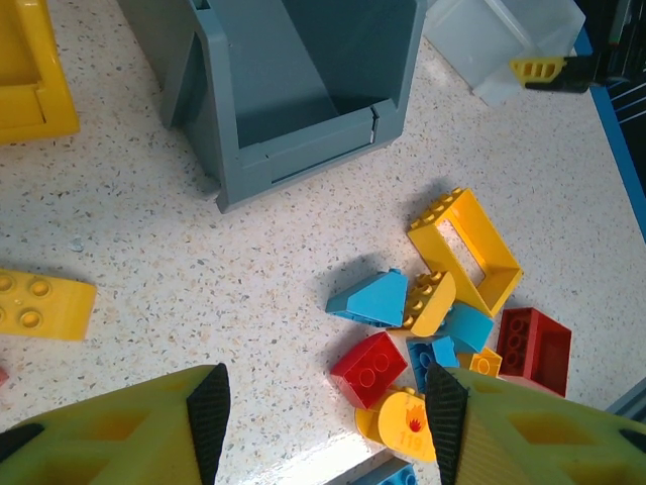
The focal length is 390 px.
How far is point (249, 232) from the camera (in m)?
0.283
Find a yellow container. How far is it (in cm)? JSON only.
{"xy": [36, 106], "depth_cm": 20.2}
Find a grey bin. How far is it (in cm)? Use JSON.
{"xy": [281, 88], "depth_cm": 31.6}
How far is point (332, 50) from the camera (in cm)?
31.1
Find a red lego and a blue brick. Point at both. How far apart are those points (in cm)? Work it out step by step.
Red lego: at (373, 364), depth: about 28.1 cm
Blue brick: at (375, 300), depth: about 28.1 cm
Difference in the image plane: about 4.6 cm
Depth difference = 28.1 - 28.1 = 0.0 cm
Straight-line distance = sqrt(difference in the image plane^2 + depth difference^2) = sqrt(4.6^2 + 0.0^2) = 4.6 cm
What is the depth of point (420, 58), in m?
0.404
